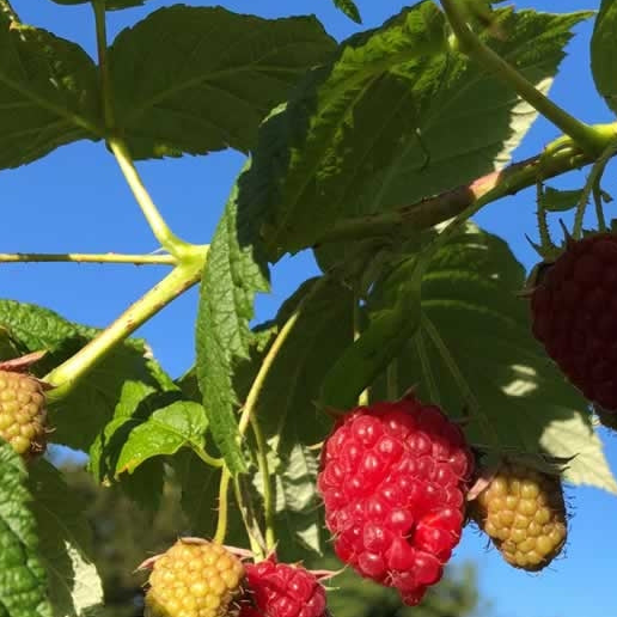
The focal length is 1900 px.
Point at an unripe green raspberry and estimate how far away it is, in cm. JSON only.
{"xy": [193, 593], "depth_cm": 23.9}
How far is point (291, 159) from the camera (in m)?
0.21
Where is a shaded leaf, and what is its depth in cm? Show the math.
Location: (206, 75)
Endpoints: (117, 104), (330, 40)
Span in the image = √((330 - 117)² + (104 - 40)²) = 222 px
Physical span ≈ 3.2 cm
Depth = focal length · physical span / span in the image = 1900 · 3.2 / 222 = 27.4 cm
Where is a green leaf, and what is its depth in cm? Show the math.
Location: (402, 120)
Endpoints: (268, 199), (579, 14)
Span in the image = √((579 - 268)² + (199 - 14)²) = 362 px
Physical span ≈ 4.2 cm
Depth = focal length · physical span / span in the image = 1900 · 4.2 / 362 = 22.0 cm
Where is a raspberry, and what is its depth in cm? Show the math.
Location: (396, 493)
Endpoints: (391, 402), (405, 603)
Span in the image = √((405 - 391)² + (603 - 402)²) = 201 px
Physical span ≈ 2.5 cm
Depth = focal length · physical span / span in the image = 1900 · 2.5 / 201 = 23.6 cm
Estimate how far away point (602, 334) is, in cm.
22.6
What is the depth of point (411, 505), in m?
0.23
